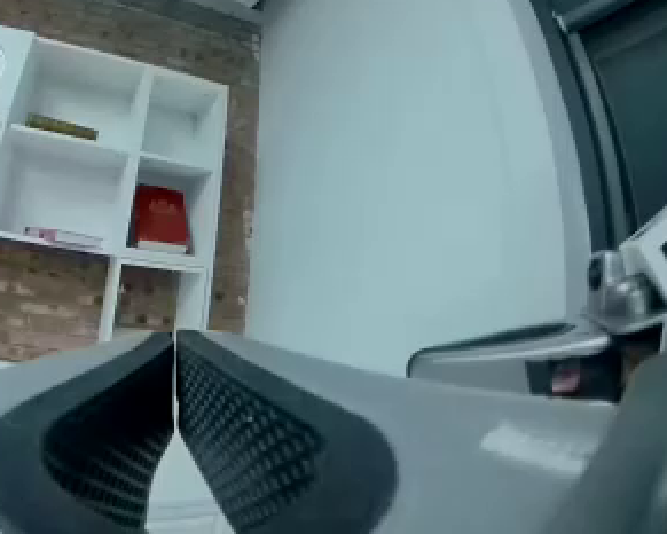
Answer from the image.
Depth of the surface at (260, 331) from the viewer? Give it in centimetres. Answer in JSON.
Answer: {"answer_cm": 142.2}
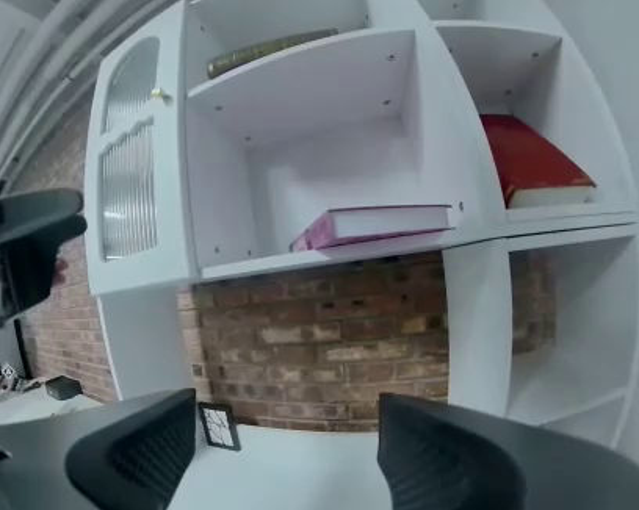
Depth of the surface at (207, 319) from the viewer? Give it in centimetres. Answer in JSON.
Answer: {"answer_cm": 65.0}
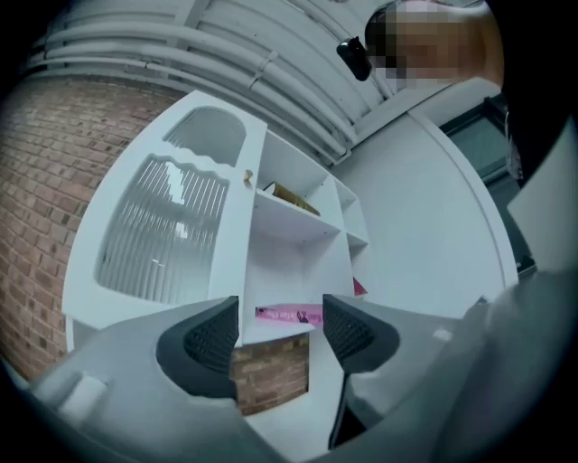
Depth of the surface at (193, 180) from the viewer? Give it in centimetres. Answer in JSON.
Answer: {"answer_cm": 27.8}
